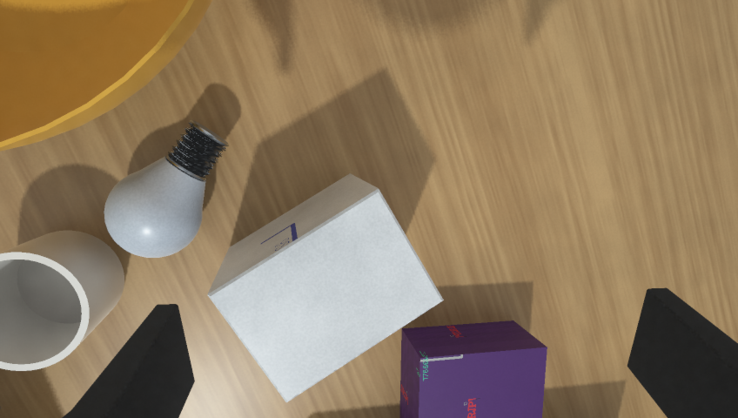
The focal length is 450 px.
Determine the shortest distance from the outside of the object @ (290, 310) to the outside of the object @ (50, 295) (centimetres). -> 4.3 cm
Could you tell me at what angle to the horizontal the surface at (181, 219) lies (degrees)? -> 45°
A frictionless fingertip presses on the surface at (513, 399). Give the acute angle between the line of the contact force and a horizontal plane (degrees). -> 90°
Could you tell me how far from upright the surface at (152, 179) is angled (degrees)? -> 52°
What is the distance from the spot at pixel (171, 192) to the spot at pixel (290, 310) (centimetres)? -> 6.2 cm
